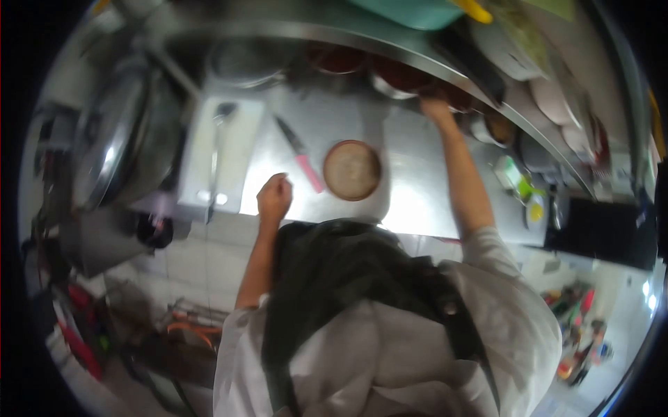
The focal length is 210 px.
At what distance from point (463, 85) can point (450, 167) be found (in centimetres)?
18.3

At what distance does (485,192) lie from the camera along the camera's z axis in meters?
0.374

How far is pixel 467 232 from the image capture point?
13.93 inches

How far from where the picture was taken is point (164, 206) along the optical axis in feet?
2.994

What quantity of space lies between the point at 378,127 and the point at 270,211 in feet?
1.347

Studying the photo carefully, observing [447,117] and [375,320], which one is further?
[447,117]

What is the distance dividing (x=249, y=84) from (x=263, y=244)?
1.468 ft

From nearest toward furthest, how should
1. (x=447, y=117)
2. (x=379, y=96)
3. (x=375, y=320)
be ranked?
(x=375, y=320), (x=447, y=117), (x=379, y=96)

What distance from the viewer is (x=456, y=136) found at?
38.9 cm

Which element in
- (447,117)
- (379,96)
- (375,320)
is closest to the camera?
(375,320)

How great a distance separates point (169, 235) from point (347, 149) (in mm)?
1302

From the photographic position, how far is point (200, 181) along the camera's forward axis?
0.509 m

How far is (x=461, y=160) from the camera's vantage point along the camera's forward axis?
0.387 metres

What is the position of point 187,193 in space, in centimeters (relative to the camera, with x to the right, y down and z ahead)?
(-49.4, -5.4, 53.1)

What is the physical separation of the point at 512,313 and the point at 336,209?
51.8cm

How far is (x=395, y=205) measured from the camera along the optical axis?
6.298 feet

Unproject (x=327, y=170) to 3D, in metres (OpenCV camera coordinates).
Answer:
(-0.050, -0.110, 0.573)

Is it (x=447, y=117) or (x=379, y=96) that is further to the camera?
(x=379, y=96)

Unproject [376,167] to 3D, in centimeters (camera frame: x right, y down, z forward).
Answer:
(8.7, -12.6, 60.7)

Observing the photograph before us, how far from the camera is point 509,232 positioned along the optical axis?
84.1 centimetres

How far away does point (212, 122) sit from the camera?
0.470m

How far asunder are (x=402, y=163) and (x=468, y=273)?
153.5 centimetres
